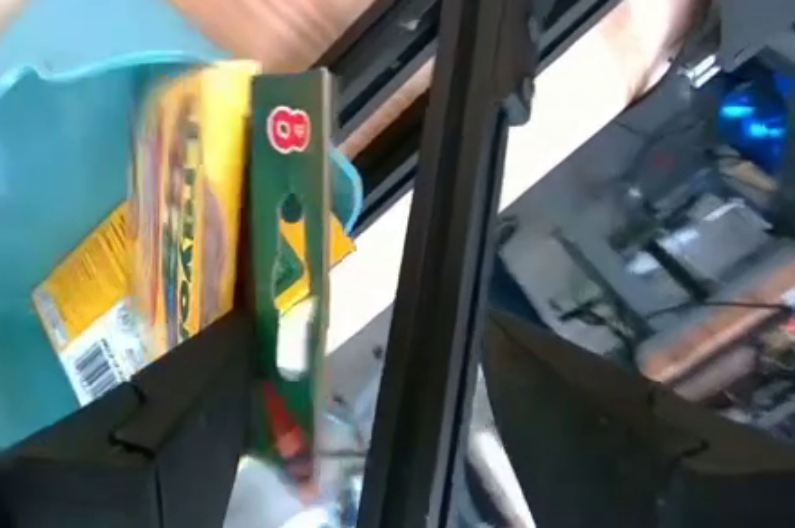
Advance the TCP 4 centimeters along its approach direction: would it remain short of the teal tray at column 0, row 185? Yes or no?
yes
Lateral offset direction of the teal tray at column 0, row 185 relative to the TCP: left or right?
Left!
